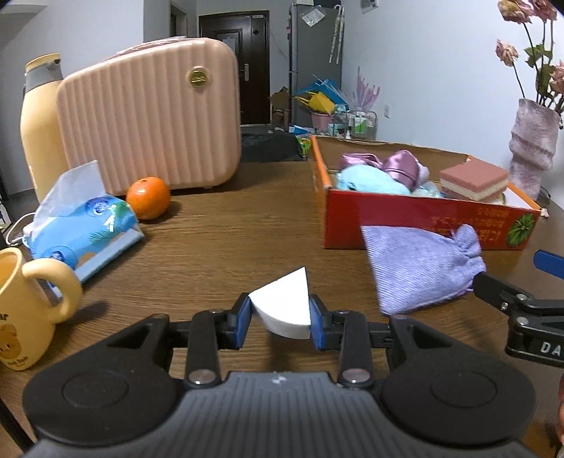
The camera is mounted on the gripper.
**Question:** Find which of the brown wood-grain table at <226, 233> and the surface at <360, 36> lies farther from the camera.
**Answer:** surface at <360, 36>

**Question:** Measure the brown wood-grain table at <226, 233> to the surface at <204, 42>, straight line. Answer in centimetres. Number only.
**Answer:** 25.8

**Question:** Quick one: depth of the surface at <413, 292>? Answer in centimetres. Number only.
**Answer:** 19.7

